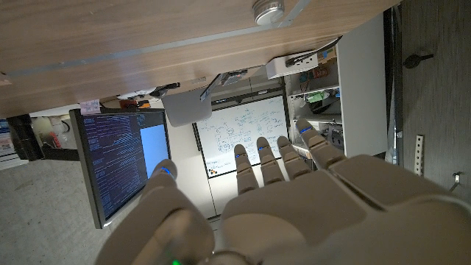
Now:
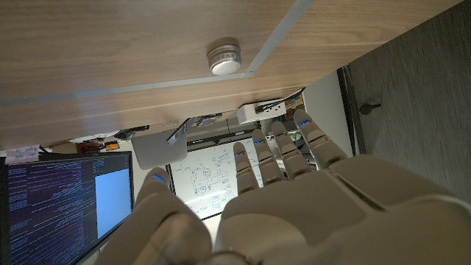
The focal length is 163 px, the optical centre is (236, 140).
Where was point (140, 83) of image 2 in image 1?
[191, 37]
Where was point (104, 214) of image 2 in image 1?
[150, 160]
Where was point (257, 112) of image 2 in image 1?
[287, 65]
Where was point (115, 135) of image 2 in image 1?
[151, 93]
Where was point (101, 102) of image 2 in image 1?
[157, 57]
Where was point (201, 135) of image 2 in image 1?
[224, 95]
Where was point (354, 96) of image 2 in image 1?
[400, 45]
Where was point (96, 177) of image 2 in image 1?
[141, 130]
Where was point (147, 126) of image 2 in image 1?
[178, 84]
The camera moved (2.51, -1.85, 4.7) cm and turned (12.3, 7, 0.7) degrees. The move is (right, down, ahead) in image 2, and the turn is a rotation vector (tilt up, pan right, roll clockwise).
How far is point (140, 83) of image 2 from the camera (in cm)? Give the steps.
Match in image 1: (191, 37)
Lens distortion: small, but non-square pixels can throw off triangulation
Depth by eye ≈ 20.8 cm
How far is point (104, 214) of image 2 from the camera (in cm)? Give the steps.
Match in image 1: (150, 160)
Lens distortion: small, but non-square pixels can throw off triangulation
Depth by eye ≈ 73.6 cm
